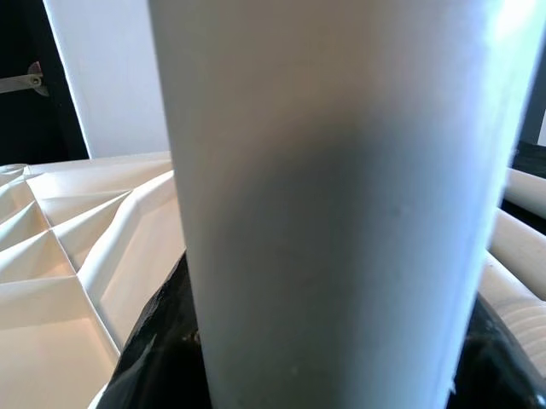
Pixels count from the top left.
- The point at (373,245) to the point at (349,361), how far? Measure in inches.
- approx 0.8 in
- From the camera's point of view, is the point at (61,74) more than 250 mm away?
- yes
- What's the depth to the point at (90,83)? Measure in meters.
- Maybe 0.603 m.
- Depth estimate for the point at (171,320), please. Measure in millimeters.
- I'd say 62 mm.
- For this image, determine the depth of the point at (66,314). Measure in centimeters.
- Somewhere near 22.4 cm.
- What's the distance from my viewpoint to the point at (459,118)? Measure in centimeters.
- Maybe 4.9 cm.
